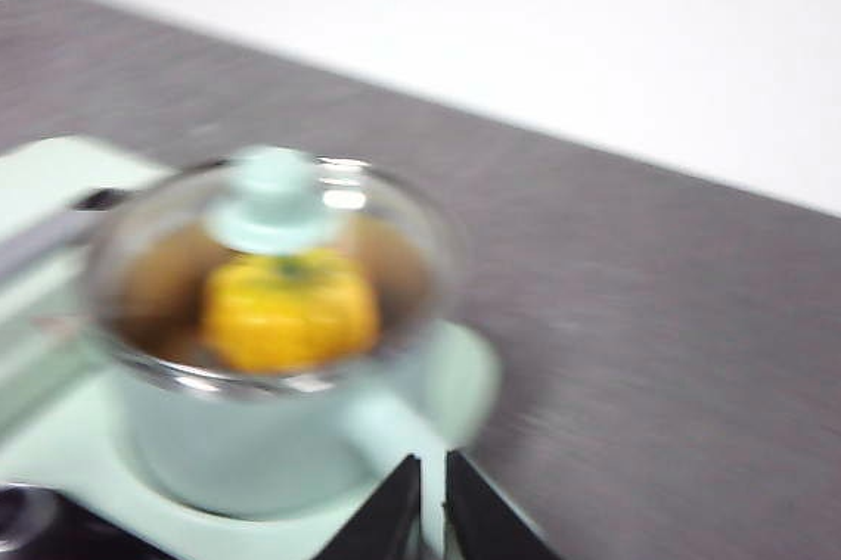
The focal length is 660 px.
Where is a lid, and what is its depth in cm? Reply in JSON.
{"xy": [269, 270], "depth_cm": 33.2}
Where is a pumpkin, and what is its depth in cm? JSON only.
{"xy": [279, 314], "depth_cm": 31.6}
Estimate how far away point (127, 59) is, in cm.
75.1
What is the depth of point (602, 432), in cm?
41.3
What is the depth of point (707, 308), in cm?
51.3
